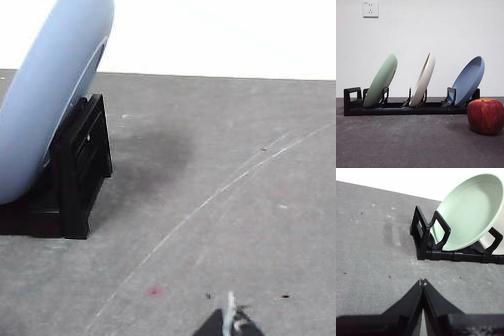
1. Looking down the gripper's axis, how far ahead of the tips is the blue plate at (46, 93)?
16.7 centimetres
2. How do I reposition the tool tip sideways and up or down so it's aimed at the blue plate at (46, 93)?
10.8 centimetres left and 5.2 centimetres up
